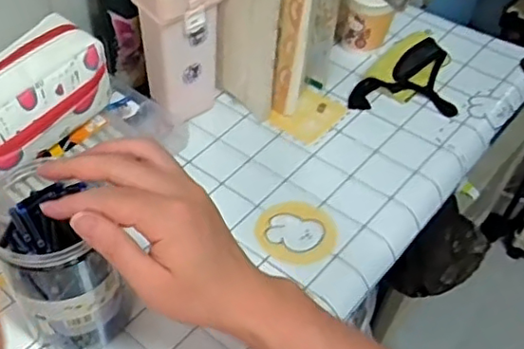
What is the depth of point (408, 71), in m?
0.69
